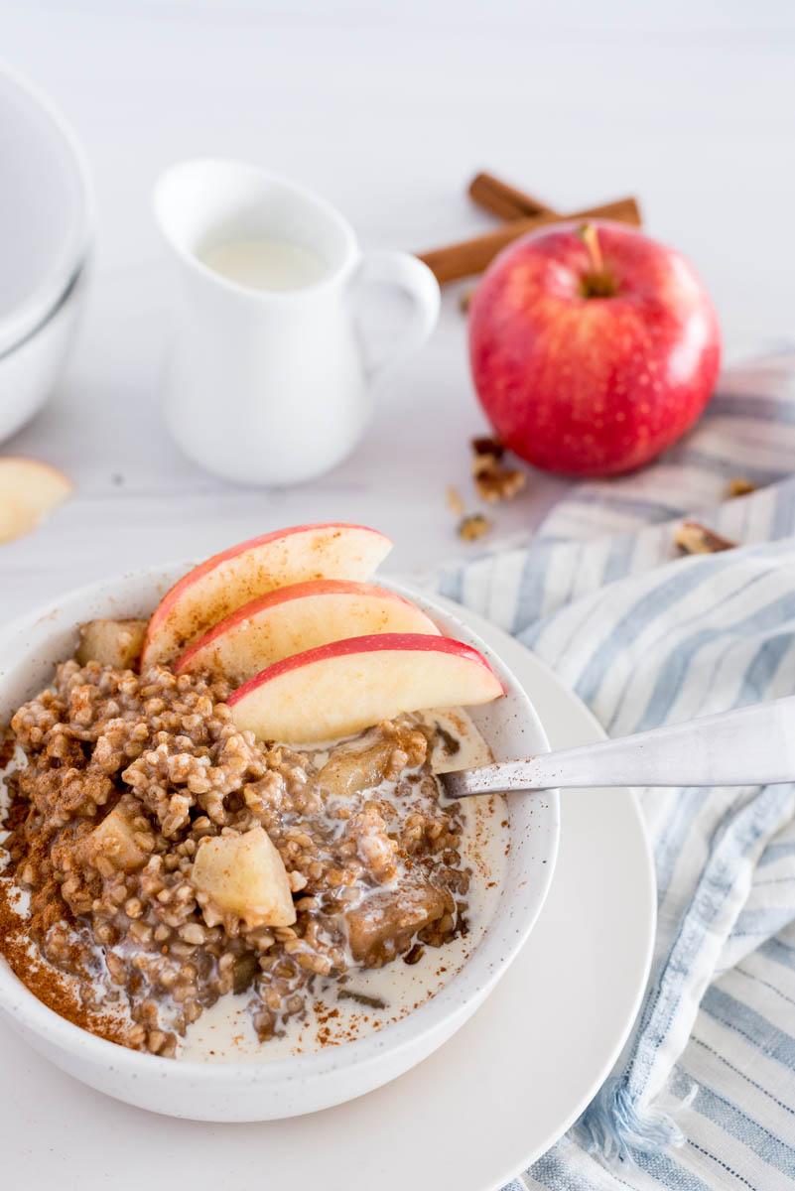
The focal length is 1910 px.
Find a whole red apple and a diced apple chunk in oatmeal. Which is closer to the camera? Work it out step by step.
Whole red apple: pixel (593, 346), depth ≈ 56.7 cm
Diced apple chunk in oatmeal: pixel (243, 880), depth ≈ 39.9 cm
Compare the depths: 39.9 < 56.7
Answer: diced apple chunk in oatmeal
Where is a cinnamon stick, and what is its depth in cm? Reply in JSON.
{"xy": [502, 236], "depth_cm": 66.7}
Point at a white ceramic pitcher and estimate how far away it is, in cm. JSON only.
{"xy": [273, 339], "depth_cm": 55.0}
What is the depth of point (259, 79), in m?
0.764
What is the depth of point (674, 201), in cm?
72.7
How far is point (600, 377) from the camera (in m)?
0.570
